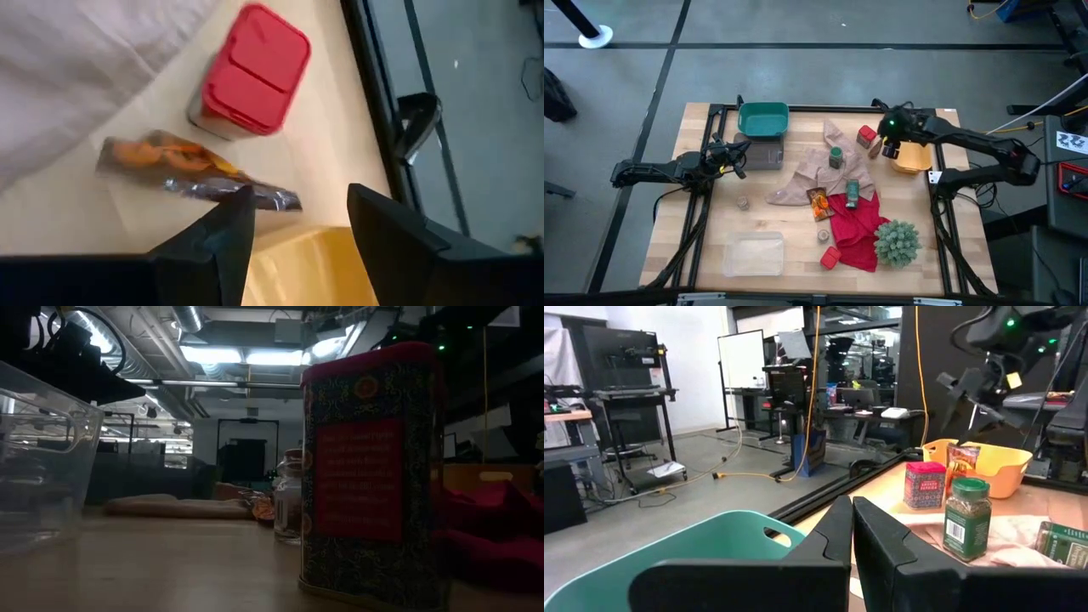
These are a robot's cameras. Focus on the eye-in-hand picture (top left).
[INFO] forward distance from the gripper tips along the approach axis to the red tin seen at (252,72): 66 mm
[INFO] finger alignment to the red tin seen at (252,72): left 21 mm / up 44 mm
